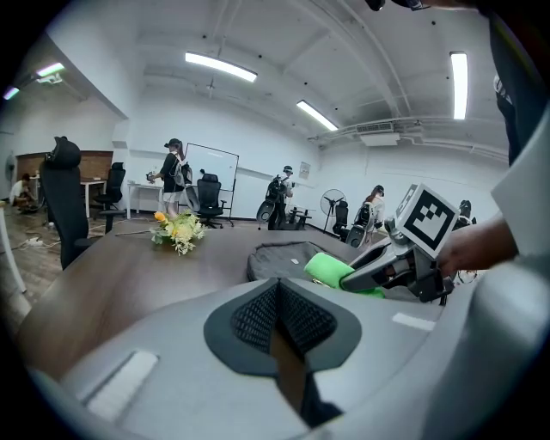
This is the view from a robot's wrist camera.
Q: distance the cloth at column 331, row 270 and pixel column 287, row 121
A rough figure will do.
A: 13 feet.
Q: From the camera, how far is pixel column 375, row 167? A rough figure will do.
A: 9 feet.
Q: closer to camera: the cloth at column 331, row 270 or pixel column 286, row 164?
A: The cloth at column 331, row 270.
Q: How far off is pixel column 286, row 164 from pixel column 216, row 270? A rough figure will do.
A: 13 feet.
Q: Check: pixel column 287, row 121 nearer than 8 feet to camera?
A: No.
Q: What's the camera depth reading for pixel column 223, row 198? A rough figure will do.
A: 10 feet.
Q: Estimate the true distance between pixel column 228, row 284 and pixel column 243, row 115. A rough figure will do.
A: 12 feet.
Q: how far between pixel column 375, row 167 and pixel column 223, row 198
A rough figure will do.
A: 13 feet.
